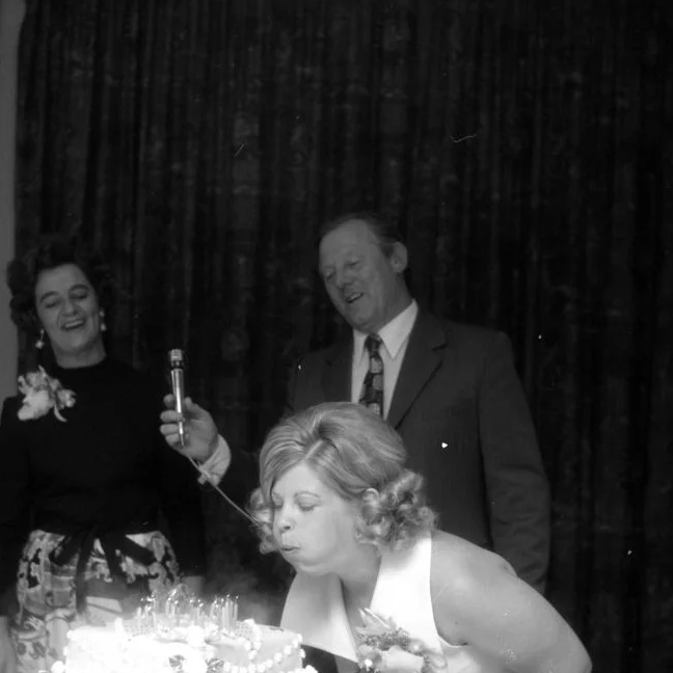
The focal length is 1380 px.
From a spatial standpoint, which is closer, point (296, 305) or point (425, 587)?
point (425, 587)

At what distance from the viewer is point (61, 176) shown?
4.09 m

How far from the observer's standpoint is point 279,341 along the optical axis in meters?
4.11

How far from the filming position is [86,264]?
10.4ft

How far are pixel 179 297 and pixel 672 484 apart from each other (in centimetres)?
157

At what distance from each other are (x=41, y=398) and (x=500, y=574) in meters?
1.34

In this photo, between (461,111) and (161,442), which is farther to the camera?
(461,111)

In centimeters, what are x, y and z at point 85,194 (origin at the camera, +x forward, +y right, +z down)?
(409, -74, -42)

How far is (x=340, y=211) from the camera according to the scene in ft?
13.5

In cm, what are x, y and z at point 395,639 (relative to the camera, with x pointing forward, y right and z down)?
(202, 9, 45)

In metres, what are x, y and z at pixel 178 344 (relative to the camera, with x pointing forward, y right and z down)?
(4.09, -0.47, 0.02)

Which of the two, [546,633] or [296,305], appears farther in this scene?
[296,305]

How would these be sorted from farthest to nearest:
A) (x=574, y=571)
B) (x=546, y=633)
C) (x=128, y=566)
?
1. (x=574, y=571)
2. (x=128, y=566)
3. (x=546, y=633)

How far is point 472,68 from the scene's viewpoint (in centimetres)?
413

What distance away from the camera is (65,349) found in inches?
123

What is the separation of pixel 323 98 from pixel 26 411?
4.99 feet

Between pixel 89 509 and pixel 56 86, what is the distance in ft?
5.24

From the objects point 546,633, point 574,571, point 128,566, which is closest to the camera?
point 546,633

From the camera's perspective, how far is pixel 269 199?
412 cm

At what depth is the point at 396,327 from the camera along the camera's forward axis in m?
3.13

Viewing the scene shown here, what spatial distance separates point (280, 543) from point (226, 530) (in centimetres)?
208

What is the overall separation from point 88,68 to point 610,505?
2.02m

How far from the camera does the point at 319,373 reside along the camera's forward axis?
3216 mm
